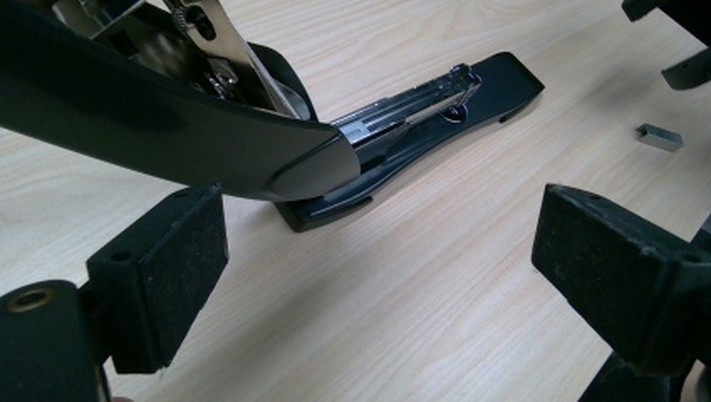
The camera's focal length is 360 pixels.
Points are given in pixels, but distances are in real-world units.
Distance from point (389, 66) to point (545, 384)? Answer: 0.232 meters
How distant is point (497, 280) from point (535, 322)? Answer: 0.031 meters
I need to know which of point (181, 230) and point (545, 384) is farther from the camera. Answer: point (545, 384)
